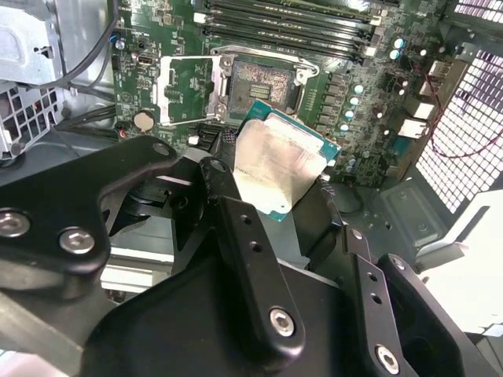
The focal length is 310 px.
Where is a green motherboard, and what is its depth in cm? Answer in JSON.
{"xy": [332, 63], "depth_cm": 28.8}
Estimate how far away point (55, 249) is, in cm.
5.9
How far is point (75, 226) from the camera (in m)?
0.064
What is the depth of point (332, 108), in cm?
30.9
